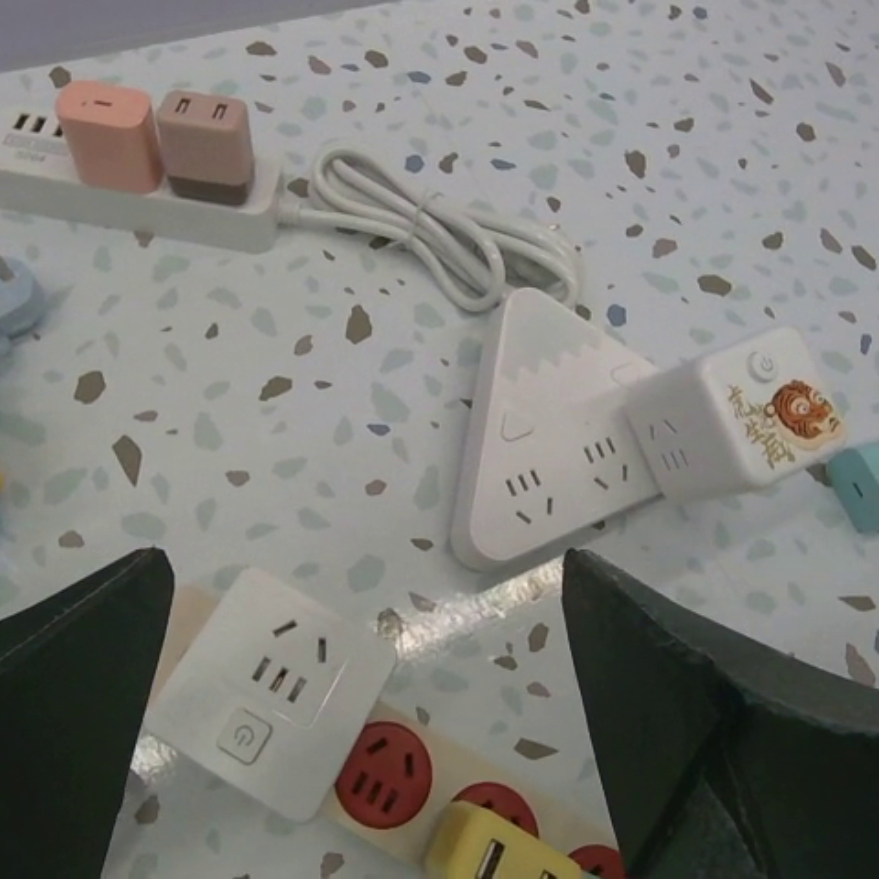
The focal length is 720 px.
- What gripper opening do I need for the white square adapter @ (268, 700) (cm)? Return JSON.
- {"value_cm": 5.7}
- Give me the direct distance from the white power strip @ (28, 169) to the white square adapter @ (268, 700). In cm, please. Return JSON.
- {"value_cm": 31.5}
- Which sits in front relative to the camera, the white square adapter @ (268, 700) or the white power strip @ (28, 169)? Return JSON.
- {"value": "white square adapter"}
